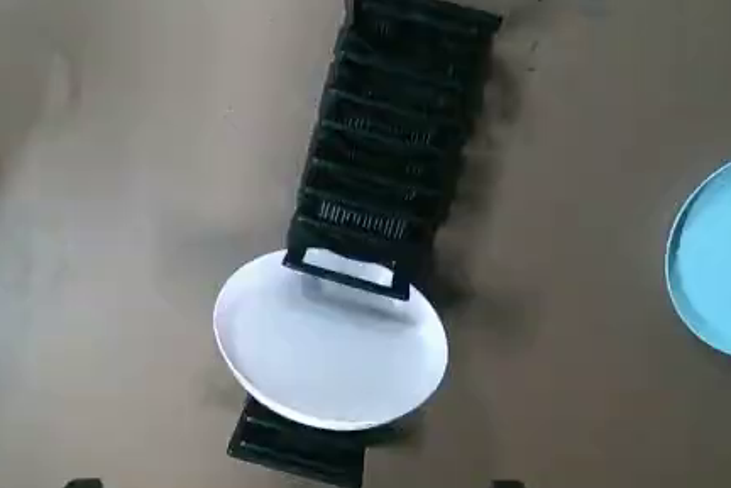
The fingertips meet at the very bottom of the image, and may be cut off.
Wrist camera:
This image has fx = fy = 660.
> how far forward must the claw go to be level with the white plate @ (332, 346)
0.370 m
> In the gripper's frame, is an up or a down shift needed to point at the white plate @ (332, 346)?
Down
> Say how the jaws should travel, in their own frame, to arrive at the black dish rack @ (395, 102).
Right: 0.054 m; up: 0.135 m; forward: 0.391 m
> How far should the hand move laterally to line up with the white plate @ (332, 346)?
Right: 0.003 m
